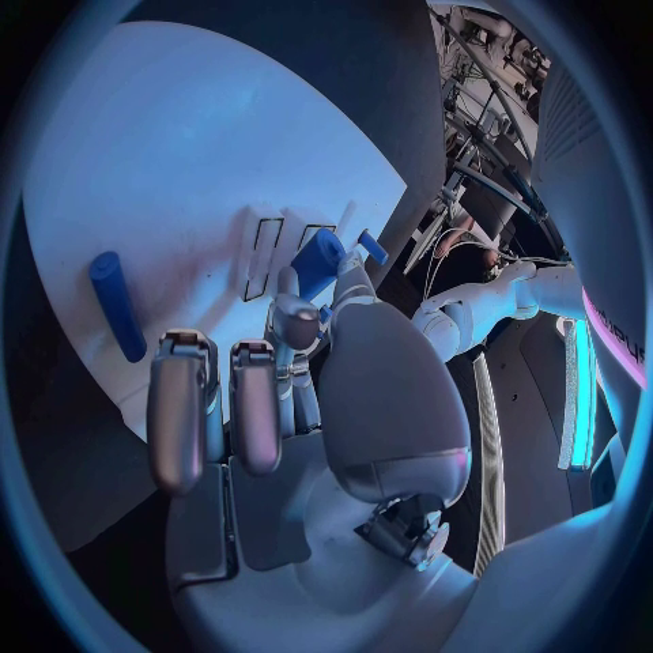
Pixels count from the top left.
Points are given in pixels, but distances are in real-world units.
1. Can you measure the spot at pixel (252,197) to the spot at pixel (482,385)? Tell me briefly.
The distance is about 3.216 meters.
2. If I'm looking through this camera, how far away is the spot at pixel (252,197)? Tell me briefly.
That's 0.091 meters.
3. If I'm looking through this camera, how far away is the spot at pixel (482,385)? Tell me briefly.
Looks like 2.045 meters.
